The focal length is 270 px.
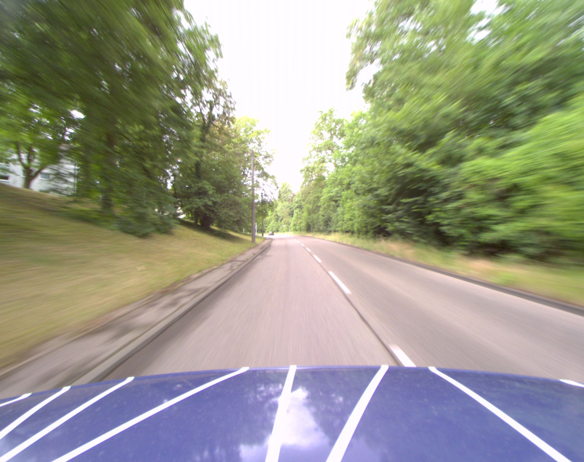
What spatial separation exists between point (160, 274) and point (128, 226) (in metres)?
3.95

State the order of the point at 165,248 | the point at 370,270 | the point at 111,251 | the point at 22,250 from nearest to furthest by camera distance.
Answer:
the point at 22,250 → the point at 111,251 → the point at 370,270 → the point at 165,248

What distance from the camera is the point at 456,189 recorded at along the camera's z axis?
8.78 metres

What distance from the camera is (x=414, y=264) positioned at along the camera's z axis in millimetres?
10543

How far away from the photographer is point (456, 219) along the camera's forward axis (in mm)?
8758

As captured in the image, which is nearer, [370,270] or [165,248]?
[370,270]

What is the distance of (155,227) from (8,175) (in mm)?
42210

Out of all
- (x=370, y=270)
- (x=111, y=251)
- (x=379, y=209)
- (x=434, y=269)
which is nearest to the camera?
(x=111, y=251)

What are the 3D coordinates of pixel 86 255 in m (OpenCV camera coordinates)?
(-5.70, 0.68, 7.58)

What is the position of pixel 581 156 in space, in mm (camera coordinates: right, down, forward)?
(7269, -1862, 6742)

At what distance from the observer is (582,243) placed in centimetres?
569

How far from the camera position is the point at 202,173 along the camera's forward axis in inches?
887

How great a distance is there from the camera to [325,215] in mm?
38244

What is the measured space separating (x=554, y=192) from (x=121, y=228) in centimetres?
1319

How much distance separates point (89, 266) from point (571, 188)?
12639mm

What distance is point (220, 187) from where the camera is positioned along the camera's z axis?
2297 cm

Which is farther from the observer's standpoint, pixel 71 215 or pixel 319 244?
pixel 319 244

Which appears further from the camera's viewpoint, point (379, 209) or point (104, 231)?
point (379, 209)

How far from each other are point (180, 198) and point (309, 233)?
3405 centimetres

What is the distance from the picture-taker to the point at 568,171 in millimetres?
6870

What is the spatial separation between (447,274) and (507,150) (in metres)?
5.20

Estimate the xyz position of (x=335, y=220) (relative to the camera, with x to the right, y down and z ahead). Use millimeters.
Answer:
(5211, -1229, 32264)

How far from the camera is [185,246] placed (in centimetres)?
1332
